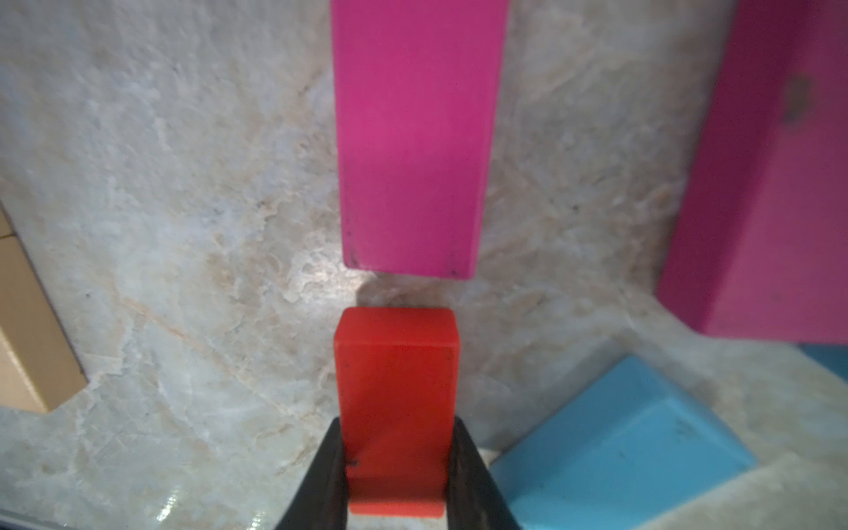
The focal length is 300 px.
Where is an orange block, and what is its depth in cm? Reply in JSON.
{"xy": [395, 346], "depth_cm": 6.9}
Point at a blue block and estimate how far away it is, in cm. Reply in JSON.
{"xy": [634, 448], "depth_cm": 7.1}
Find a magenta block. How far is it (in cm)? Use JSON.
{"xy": [755, 274], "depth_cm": 5.2}
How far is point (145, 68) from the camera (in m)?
0.07
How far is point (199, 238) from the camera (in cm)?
8.7
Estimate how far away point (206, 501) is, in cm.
13.7
